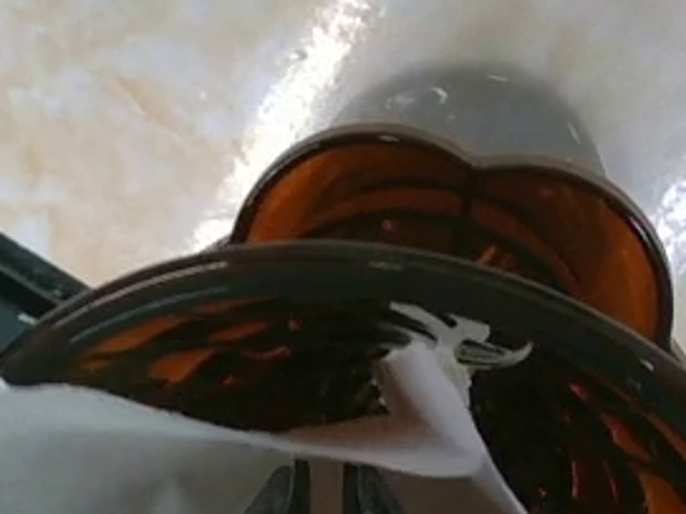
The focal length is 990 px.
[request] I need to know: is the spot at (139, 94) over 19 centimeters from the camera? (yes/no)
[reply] yes
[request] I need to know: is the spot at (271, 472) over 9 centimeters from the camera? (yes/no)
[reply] yes
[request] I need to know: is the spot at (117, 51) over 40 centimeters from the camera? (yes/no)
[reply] no
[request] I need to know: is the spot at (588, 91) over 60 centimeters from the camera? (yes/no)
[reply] no
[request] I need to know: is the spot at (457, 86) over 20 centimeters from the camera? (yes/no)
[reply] yes
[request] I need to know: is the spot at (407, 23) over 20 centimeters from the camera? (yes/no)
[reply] yes
